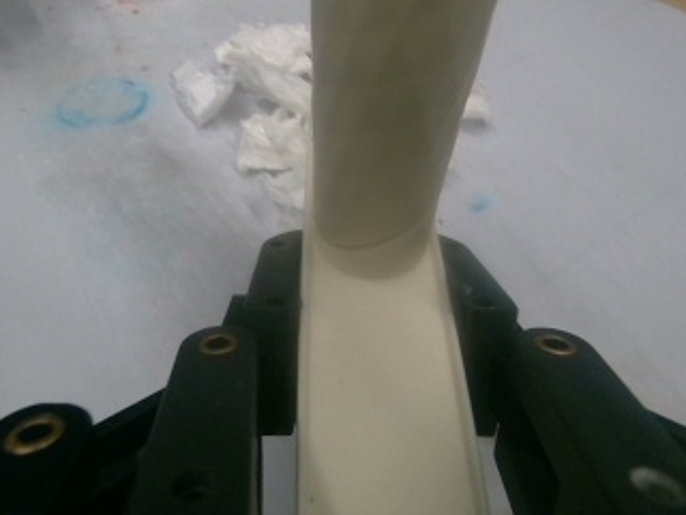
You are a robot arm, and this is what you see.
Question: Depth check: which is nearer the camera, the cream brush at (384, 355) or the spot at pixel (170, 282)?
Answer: the cream brush at (384, 355)

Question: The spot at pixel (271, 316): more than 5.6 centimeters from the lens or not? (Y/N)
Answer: Y

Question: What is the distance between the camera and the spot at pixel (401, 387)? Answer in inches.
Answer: 3.0 inches

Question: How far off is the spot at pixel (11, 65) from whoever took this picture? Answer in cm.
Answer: 26.7 centimeters

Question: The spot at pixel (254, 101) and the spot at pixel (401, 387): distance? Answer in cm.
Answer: 22.0 centimeters

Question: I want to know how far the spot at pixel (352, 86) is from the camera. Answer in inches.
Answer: 2.8 inches

